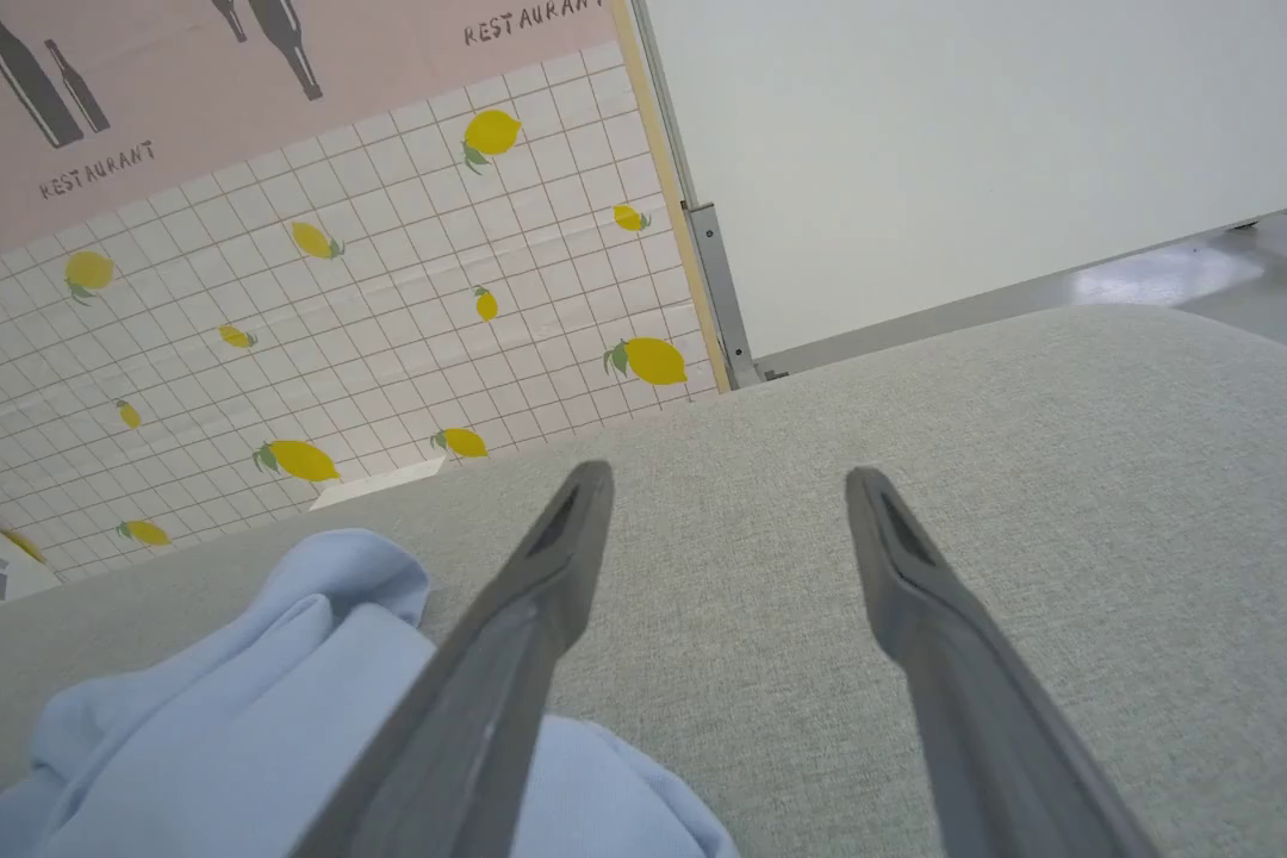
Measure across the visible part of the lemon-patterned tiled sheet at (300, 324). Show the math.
True span: about 48.7 cm
Edge pixels: (253, 158), (345, 479)
Span in pixels = sqrt((345 - 253)^2 + (479 - 158)^2) = 334 px
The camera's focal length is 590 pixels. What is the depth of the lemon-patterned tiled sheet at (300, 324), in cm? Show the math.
Depth = focal length * true span / span in pixels = 590 * 48.7 / 334 = 86.0 cm
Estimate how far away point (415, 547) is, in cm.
32.4
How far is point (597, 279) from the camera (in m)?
0.836
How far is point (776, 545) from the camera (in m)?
0.251
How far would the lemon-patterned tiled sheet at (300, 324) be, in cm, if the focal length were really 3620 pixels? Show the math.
Depth = focal length * true span / span in pixels = 3620 * 48.7 / 334 = 527.8 cm
